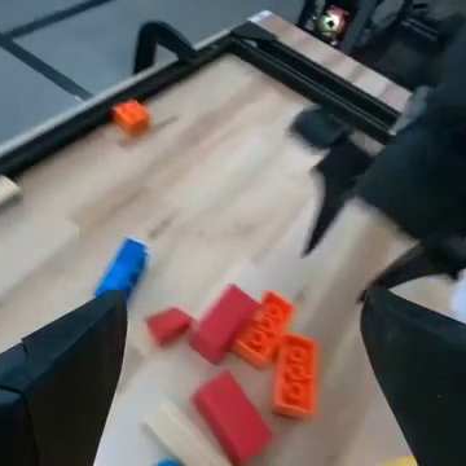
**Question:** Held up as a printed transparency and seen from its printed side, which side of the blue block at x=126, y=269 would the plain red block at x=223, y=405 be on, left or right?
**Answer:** right

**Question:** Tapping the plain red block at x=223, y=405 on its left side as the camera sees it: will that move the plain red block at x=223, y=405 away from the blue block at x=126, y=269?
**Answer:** yes

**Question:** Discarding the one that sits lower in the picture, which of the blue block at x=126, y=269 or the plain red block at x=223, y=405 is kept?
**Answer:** the blue block

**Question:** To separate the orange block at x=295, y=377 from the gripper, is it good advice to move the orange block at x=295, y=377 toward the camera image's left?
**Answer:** no

